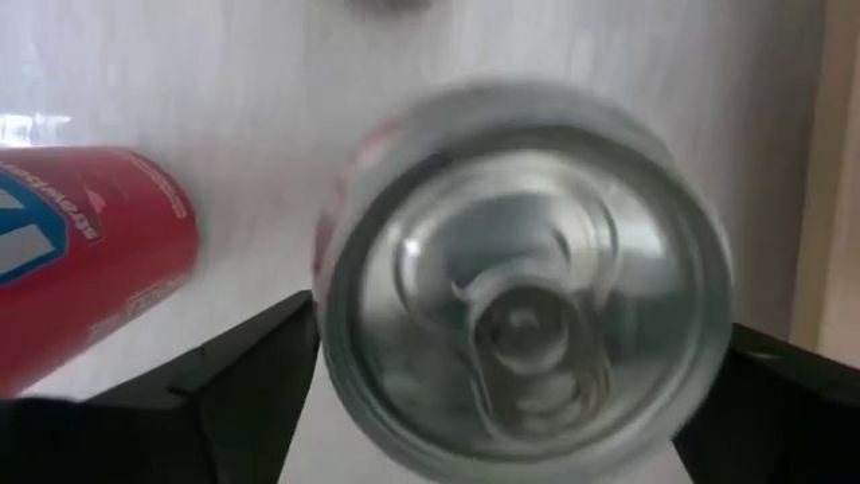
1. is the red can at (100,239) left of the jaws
Yes.
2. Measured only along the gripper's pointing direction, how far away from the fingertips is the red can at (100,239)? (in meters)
0.018
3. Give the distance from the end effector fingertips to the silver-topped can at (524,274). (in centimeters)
4.2
